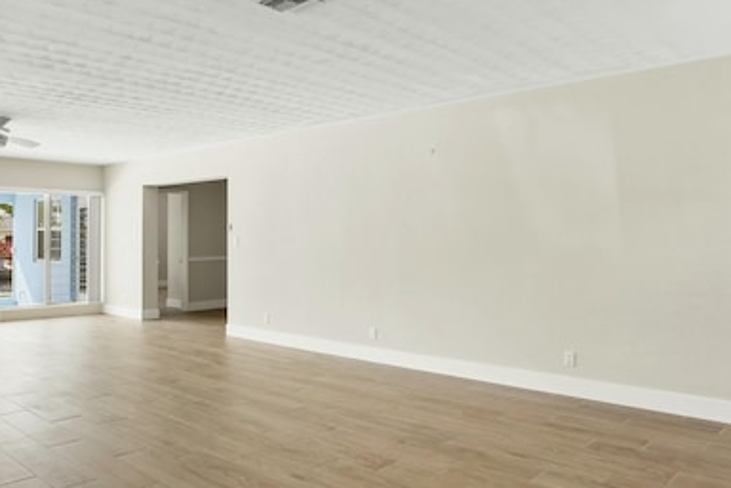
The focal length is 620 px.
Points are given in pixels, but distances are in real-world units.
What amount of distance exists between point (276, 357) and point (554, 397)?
9.48ft

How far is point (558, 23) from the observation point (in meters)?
3.98

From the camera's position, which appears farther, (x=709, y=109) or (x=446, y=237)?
(x=446, y=237)

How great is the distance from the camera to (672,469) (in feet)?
12.7

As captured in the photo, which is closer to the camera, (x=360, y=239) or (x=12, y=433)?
(x=12, y=433)

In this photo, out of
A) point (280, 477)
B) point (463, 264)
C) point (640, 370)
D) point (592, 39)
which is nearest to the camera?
point (280, 477)

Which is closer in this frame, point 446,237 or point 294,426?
point 294,426

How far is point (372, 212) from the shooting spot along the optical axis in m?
6.79

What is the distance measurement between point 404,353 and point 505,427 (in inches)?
83.2

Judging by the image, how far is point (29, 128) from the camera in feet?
22.3

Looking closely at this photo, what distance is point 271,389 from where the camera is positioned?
5.42 metres

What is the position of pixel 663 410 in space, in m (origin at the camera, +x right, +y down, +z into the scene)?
(2.17, 1.23, 5.07)

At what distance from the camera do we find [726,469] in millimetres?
3906

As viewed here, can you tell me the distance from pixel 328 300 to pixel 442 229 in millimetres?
1730

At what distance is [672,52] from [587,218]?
4.55ft

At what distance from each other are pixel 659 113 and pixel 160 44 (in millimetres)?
3759

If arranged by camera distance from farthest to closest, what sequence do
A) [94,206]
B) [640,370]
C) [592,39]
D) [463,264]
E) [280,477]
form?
[94,206], [463,264], [640,370], [592,39], [280,477]

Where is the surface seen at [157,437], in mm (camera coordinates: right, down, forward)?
(-1380, 1271, 4026)

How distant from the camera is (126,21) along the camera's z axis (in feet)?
11.6

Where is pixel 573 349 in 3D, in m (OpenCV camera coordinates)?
(1.68, 0.86, 5.49)

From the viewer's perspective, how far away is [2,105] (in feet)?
18.2

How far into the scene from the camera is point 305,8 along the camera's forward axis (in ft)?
11.4

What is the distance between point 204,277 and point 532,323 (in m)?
7.31
